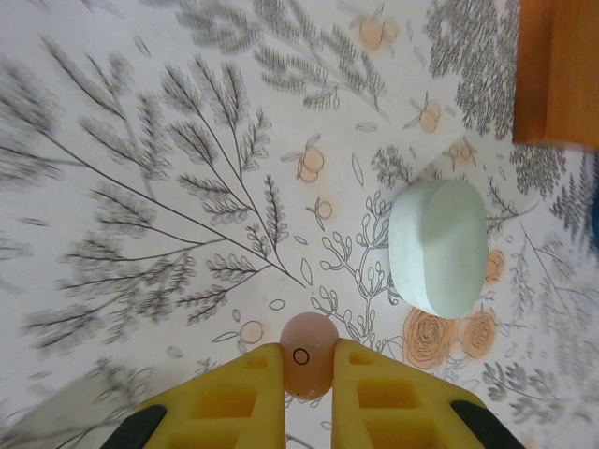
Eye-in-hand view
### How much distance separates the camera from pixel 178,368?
12.4 cm

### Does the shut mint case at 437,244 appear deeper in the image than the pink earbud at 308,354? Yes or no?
yes

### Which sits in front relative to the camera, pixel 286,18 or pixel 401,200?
pixel 286,18

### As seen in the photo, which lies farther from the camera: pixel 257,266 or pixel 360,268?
pixel 360,268

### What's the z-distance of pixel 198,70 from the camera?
12.0 cm

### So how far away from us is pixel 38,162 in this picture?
10.1 cm

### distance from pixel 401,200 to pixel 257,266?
6.9 cm

